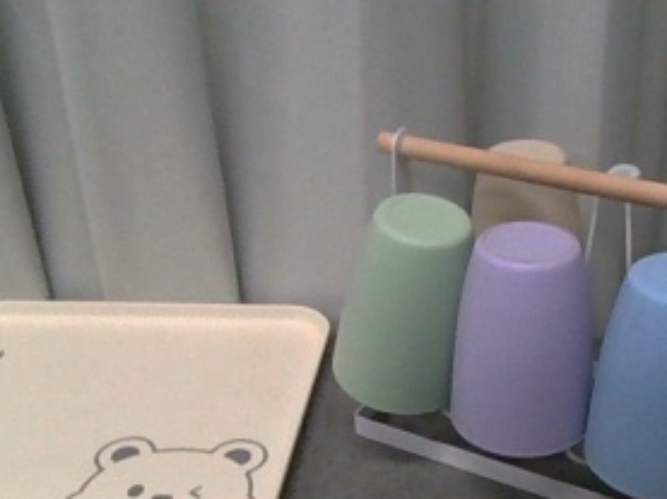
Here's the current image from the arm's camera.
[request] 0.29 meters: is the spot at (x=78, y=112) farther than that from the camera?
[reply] Yes.
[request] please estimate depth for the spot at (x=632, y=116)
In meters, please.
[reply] About 0.654 meters.
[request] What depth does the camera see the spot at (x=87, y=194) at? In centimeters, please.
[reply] About 71.5 centimeters.
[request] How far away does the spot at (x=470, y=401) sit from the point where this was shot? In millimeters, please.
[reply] About 495 millimeters.
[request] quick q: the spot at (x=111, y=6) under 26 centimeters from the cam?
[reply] No.
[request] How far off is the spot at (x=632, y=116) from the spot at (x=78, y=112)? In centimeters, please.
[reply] About 37.5 centimeters.
